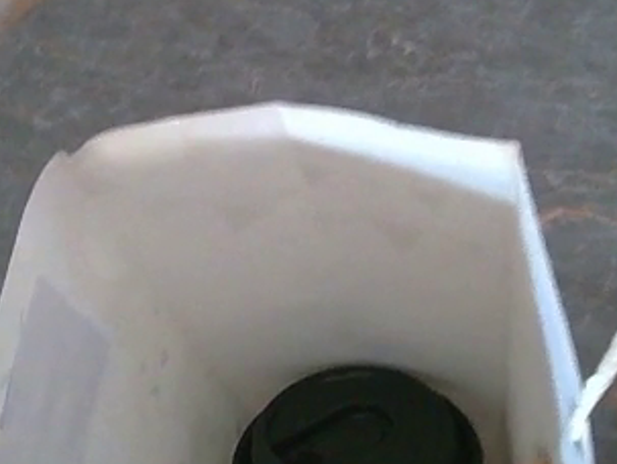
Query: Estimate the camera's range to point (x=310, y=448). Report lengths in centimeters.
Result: 27.7 cm
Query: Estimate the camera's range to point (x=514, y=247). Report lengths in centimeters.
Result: 19.7 cm
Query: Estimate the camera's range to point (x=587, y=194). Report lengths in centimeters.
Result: 47.0 cm
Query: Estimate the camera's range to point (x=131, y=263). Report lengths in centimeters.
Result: 23.7 cm
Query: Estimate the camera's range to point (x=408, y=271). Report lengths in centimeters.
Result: 24.1 cm
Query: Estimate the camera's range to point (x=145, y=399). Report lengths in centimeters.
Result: 24.9 cm
